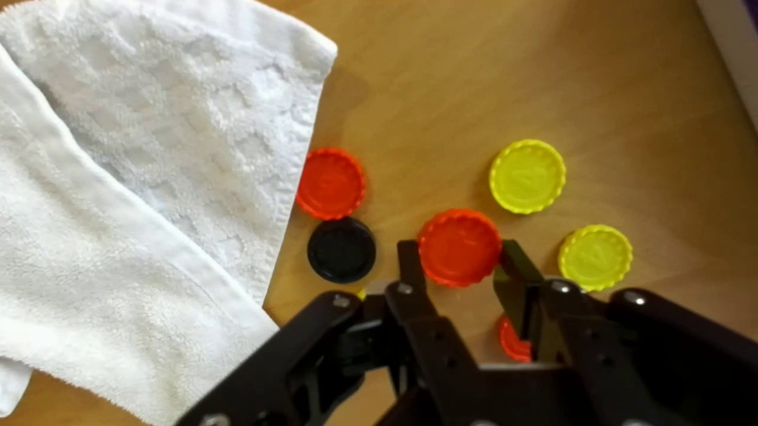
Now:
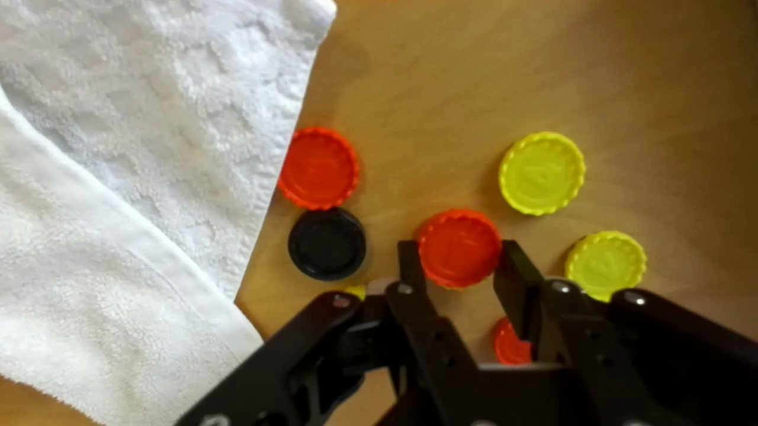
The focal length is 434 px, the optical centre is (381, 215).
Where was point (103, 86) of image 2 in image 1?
[149, 124]
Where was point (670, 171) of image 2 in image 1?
[645, 168]
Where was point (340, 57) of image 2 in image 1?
[344, 87]
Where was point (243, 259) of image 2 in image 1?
[268, 267]
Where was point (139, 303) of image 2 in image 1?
[180, 310]
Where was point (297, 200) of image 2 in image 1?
[313, 212]
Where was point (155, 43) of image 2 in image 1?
[192, 87]
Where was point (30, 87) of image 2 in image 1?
[91, 129]
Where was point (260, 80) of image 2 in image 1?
[277, 111]
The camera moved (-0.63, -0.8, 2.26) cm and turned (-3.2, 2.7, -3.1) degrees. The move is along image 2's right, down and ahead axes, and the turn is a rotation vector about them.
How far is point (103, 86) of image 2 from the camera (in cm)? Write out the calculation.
Same point in image 1: (149, 124)
Lens distortion: small
Without the rotation = (149, 124) rotated by (3.2, -2.7, 3.1) degrees = (125, 82)
Parallax in x = 125 - 103 = 22 px
Pixels from centre = 125 - 381 = -256 px
Depth = (focal length * move right - pixels from centre * move ahead) / parallax = (434 * (-0.63) - (-256) * 2.26) / 22 = (-273.42 - (-578.56)) / 22 = 305.14 / 22 = 13.9 cm
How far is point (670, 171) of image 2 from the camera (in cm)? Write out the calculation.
Same point in image 1: (645, 168)
Lens distortion: small
Without the rotation = (645, 168) rotated by (3.2, -2.7, 3.1) degrees = (622, 158)
Parallax in x = 622 - 670 = -48 px
Pixels from centre = 622 - 381 = 241 px
Depth = (focal length * move right - pixels from centre * move ahead) / parallax = (434 * (-0.63) - 241 * 2.26) / (-48) = (-273.42 - 544.66) / (-48) = -818.08 / (-48) = 17.0 cm
